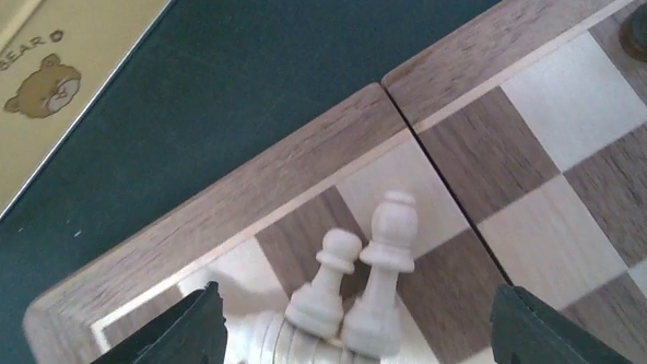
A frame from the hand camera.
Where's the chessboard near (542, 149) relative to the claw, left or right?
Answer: right
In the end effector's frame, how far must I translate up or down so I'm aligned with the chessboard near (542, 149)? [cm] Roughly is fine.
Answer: 2 up
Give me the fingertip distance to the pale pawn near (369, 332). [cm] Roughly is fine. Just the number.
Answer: 2
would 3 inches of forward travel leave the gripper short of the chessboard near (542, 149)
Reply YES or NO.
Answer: NO
